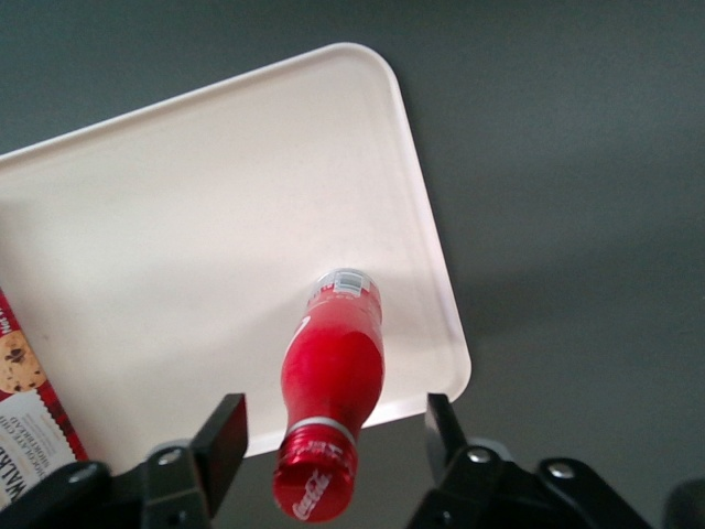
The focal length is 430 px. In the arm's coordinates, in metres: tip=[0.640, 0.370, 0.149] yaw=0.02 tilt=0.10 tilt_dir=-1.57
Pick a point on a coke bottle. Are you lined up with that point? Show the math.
Coke bottle: at (331, 364)
Where the gripper would land: (330, 411)
Offset right in the picture ≈ -0.001 m
Offset up in the picture ≈ 0.010 m
Picture right, in the arm's axes = (cos(yaw), sin(yaw)) = (cos(0.02), sin(0.02)) = (1.000, 0.020)
Picture up, in the arm's axes = (-sin(yaw), cos(yaw)) = (-0.020, 1.000)
Move = offset right · picture right + offset up · picture up = -0.001 · (1.000, 0.020) + 0.010 · (-0.020, 1.000) = (-0.001, 0.010) m
Target = tip + move = (0.640, 0.370) + (-0.001, 0.010) = (0.639, 0.380) m
Length of the move = √((-0.001)² + 0.010²) = 0.010 m
Lined up (within 0.02 m)? 0.010 < 0.02, so yes
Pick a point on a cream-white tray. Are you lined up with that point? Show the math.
Cream-white tray: at (198, 243)
Where the gripper would land: (330, 411)
Offset right in the picture ≈ -0.102 m
Offset up in the picture ≈ 0.036 m
Picture right, in the arm's axes = (cos(yaw), sin(yaw)) = (cos(0.02), sin(0.02)) = (1.000, 0.020)
Picture up, in the arm's axes = (-sin(yaw), cos(yaw)) = (-0.020, 1.000)
Move = offset right · picture right + offset up · picture up = -0.102 · (1.000, 0.020) + 0.036 · (-0.020, 1.000) = (-0.103, 0.034) m
Target = tip + move = (0.640, 0.370) + (-0.103, 0.034) = (0.537, 0.404) m
Length of the move = √((-0.103)² + 0.034²) = 0.108 m
Lined up (within 0.02 m)? 0.108 ≥ 0.02, so no
